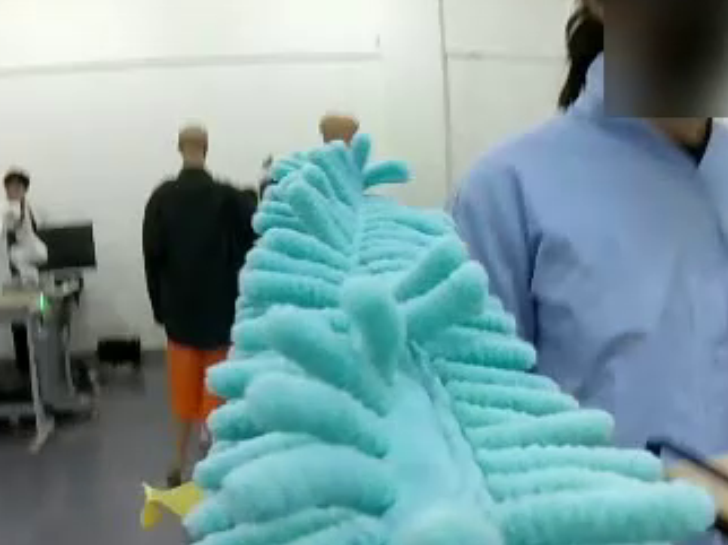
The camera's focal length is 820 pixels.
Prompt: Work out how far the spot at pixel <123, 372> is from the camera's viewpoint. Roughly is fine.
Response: 549 centimetres

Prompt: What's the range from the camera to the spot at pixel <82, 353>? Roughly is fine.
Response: 541 centimetres

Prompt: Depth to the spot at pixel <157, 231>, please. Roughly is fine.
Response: 320 centimetres

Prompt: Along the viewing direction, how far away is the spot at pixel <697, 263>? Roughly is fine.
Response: 77 centimetres

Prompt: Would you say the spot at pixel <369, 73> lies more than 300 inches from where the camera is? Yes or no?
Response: no

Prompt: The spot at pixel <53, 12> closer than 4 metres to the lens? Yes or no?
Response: no

